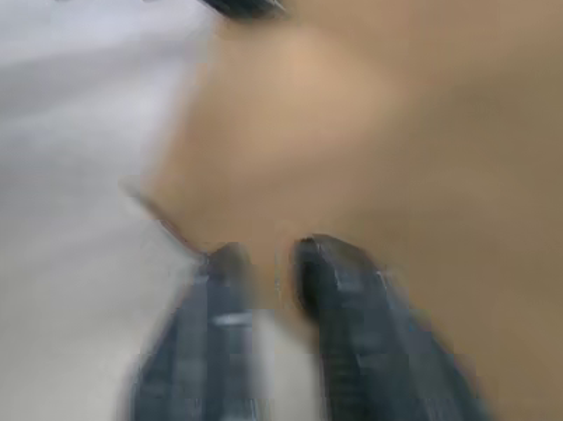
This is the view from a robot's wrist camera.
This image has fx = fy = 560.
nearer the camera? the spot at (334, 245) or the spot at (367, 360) spot at (367, 360)
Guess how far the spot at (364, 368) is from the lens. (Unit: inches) 2.6
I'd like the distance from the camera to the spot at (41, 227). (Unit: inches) 9.2
